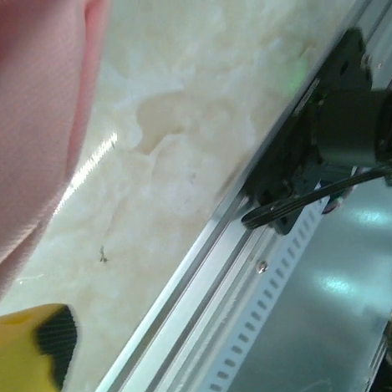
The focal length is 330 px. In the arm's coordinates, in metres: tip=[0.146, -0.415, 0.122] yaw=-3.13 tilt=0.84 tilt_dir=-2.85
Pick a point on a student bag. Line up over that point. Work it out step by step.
Student bag: at (17, 135)
Spot straight below the gripper: (77, 235)
Offset right in the picture ≈ -0.022 m
Offset up in the picture ≈ 0.051 m
Picture right, in the arm's axes = (cos(yaw), sin(yaw)) = (cos(-3.13), sin(-3.13)) = (-1.000, -0.012)
Picture up, in the arm's axes = (-sin(yaw), cos(yaw)) = (0.012, -1.000)
Move = offset right × picture right + offset up × picture up = -0.022 × (-1.000, -0.012) + 0.051 × (0.012, -1.000) = (0.023, -0.051) m
Goal = tip + move = (0.146, -0.415) + (0.023, -0.051) = (0.169, -0.466) m
Distance to move = √(0.023² + (-0.051)²) = 0.056 m
Lined up before the move (within 0.02 m)? 0.056 ≥ 0.02, so no
